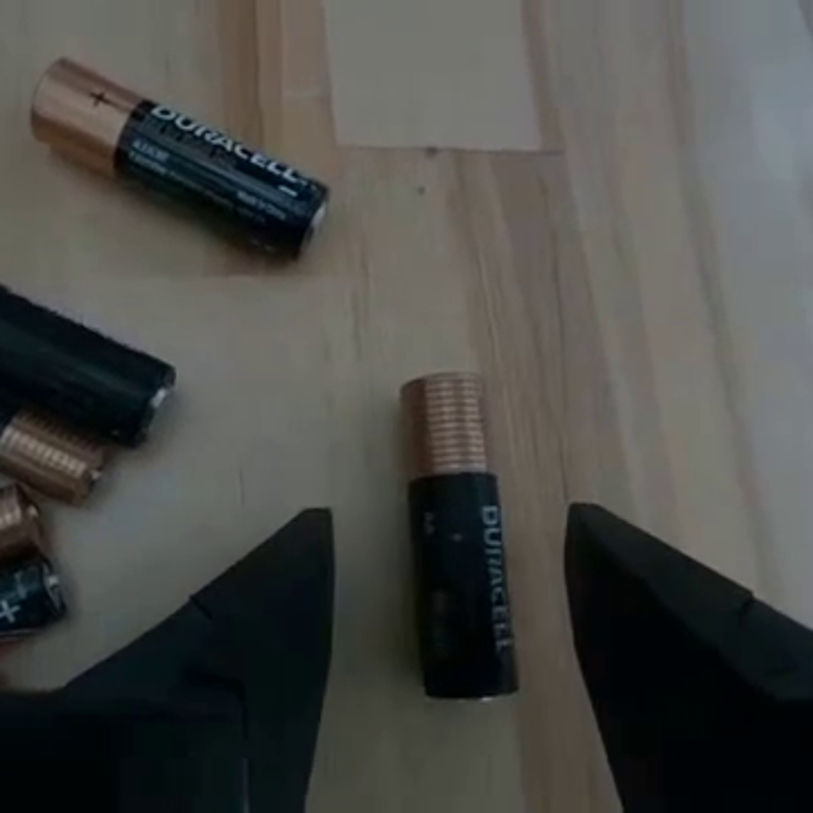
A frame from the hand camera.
The real-world width of the black-and-copper Duracell battery at [98, 123] is close to 1.3 centimetres.
At its longest, the black-and-copper Duracell battery at [98, 123] measures roughly 4.9 centimetres.
The black-and-copper Duracell battery at [98, 123] lies at roughly 11.6 centimetres from the camera.
